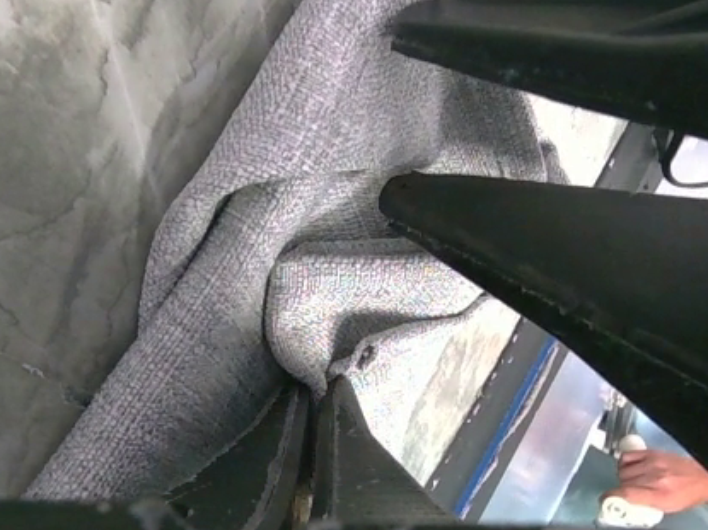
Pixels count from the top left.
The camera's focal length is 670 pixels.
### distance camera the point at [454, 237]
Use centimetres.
Roughly 11.5 centimetres.

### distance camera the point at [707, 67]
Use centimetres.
Roughly 7.7 centimetres.

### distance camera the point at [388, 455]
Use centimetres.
Roughly 9.4 centimetres.

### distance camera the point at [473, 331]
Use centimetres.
Roughly 25.8 centimetres.

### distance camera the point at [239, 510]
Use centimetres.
Roughly 7.3 centimetres.

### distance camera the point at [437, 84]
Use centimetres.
Roughly 13.2 centimetres.

